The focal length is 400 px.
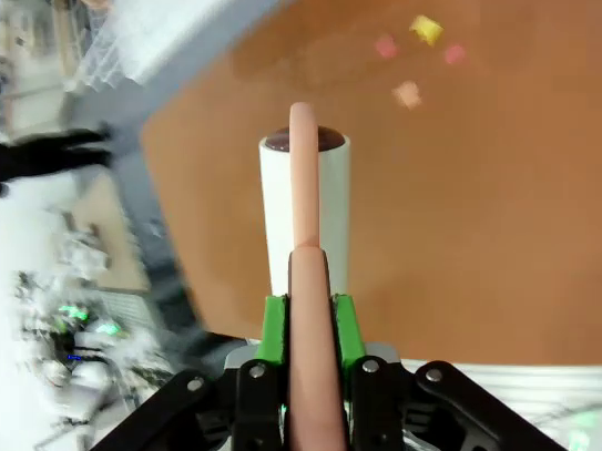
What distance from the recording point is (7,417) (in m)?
3.618

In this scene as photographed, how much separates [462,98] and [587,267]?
0.784ft

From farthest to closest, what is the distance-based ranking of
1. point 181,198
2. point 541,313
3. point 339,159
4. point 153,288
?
point 153,288 → point 181,198 → point 541,313 → point 339,159

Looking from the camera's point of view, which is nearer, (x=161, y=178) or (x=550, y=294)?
(x=550, y=294)

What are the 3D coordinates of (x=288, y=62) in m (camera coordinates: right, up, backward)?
(-0.021, 0.251, -0.584)

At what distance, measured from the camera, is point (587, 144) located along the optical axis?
1.073ft

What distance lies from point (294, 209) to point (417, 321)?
448mm

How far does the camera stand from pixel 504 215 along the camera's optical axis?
42.2 cm

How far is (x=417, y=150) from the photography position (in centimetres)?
47.8

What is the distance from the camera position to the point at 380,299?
600mm

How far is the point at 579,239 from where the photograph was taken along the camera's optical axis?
14.28 inches

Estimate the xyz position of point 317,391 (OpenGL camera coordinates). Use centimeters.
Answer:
(0.4, -4.7, -10.7)

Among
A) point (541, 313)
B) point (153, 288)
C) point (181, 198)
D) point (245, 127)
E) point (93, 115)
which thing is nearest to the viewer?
point (541, 313)

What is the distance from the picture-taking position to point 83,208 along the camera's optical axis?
2255 millimetres

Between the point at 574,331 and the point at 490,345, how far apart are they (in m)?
0.122

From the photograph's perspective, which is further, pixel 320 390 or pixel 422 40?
pixel 422 40

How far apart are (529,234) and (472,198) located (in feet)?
0.264

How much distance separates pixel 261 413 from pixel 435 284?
471mm

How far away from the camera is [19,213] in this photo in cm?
421.3

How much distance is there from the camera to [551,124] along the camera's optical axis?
349 millimetres

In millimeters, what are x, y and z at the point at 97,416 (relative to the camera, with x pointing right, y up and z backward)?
(-539, -495, -873)

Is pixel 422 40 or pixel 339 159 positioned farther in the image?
pixel 422 40

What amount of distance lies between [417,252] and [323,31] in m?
0.335
